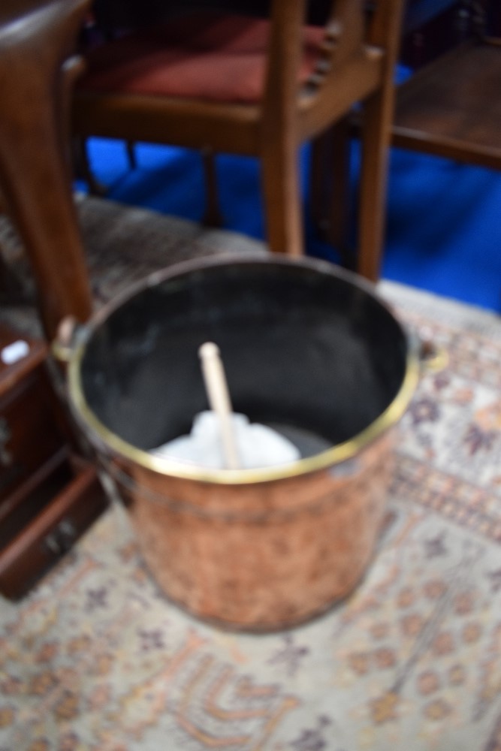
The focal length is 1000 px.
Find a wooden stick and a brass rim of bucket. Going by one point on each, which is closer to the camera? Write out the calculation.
Wooden stick: at (219, 400), depth ≈ 113.1 cm
Brass rim of bucket: at (242, 475), depth ≈ 98.1 cm
Compare the depths: 98.1 < 113.1
Closer to the camera: brass rim of bucket
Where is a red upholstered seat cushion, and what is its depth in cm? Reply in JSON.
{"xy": [194, 58], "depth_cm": 142.9}
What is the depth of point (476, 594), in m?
1.277
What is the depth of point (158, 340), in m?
1.250
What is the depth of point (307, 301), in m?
1.228
